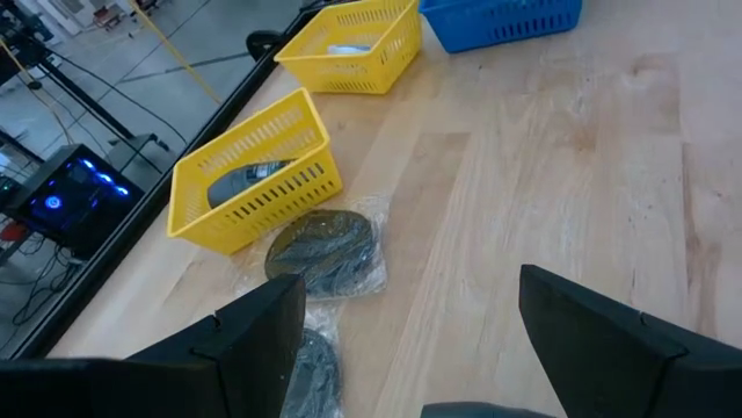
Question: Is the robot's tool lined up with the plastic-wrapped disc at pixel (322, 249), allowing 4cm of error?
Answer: No.

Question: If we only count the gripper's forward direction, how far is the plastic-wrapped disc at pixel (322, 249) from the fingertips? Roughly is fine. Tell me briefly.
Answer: Approximately 17cm.

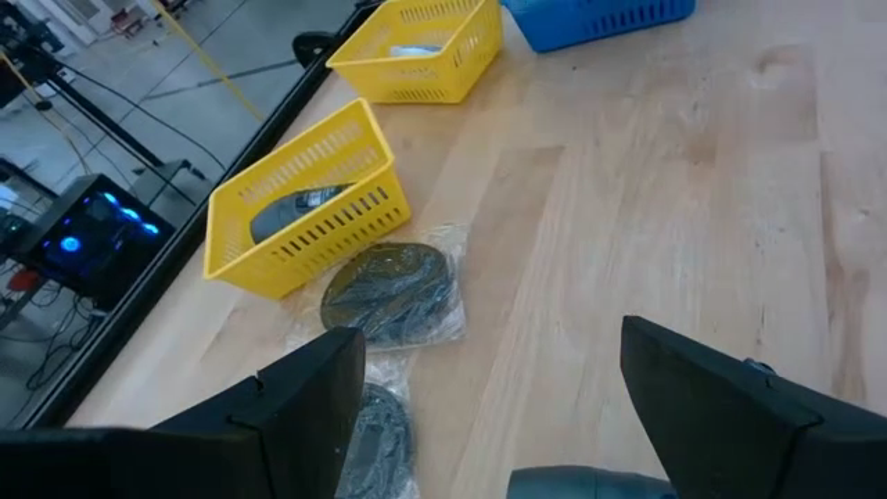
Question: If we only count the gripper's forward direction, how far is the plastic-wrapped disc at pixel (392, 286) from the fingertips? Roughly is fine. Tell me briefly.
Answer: Approximately 17cm.

